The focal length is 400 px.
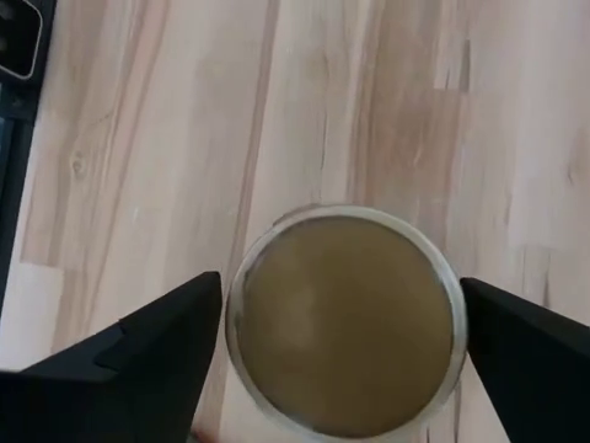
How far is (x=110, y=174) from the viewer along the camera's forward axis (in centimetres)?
23.2

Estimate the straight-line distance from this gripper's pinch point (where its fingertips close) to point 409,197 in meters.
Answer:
0.111

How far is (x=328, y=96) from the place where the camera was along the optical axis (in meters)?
0.215

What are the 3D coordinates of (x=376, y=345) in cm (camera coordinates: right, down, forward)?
(2.0, 3.0, 9.4)

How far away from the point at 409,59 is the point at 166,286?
18.0cm

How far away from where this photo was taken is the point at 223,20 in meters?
0.229

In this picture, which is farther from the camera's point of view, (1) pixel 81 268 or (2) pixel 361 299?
(1) pixel 81 268

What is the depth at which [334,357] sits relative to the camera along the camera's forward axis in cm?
9.6

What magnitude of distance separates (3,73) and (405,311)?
243 mm

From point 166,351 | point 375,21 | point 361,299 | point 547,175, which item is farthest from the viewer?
point 375,21

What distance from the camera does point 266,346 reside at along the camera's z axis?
98 millimetres

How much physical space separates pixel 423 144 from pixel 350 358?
5.60 inches

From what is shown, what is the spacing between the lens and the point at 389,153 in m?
0.208

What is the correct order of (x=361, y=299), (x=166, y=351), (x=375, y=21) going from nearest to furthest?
(x=166, y=351) < (x=361, y=299) < (x=375, y=21)

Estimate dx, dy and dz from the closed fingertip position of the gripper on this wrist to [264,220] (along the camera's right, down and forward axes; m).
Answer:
(-0.029, -0.020, 0.107)

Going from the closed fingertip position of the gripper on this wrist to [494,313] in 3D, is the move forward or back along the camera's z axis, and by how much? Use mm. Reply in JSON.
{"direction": "back", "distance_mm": 22}

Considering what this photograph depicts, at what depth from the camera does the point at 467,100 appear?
203 mm

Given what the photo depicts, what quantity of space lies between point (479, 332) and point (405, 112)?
5.61 inches

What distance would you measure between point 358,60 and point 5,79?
0.638ft

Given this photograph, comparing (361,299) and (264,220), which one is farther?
(264,220)

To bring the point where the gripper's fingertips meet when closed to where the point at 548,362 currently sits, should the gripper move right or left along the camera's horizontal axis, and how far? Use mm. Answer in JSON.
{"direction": "right", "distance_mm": 33}

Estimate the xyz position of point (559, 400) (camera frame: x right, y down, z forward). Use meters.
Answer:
(0.047, 0.032, 0.069)

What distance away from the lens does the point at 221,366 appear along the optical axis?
0.214 metres

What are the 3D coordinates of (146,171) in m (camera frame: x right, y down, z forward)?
(-0.084, -0.028, 0.228)

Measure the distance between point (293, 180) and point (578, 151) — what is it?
144 mm

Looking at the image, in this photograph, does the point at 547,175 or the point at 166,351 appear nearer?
the point at 166,351

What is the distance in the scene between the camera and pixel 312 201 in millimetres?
212
